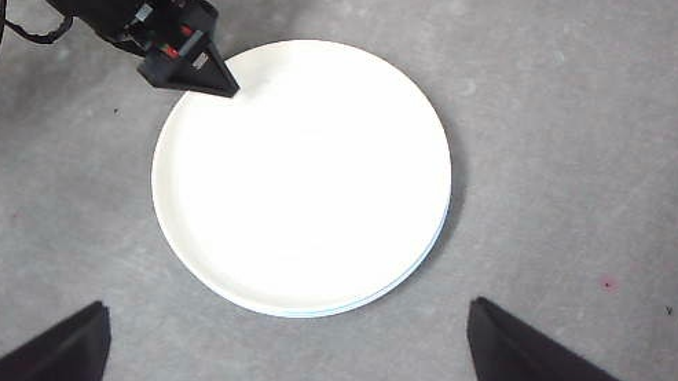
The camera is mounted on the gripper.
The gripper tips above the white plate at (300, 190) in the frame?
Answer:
No.
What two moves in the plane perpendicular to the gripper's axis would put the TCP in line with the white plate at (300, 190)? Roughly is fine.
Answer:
Right by 1 cm / down by 10 cm.
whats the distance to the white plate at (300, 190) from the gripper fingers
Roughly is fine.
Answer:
32 cm.
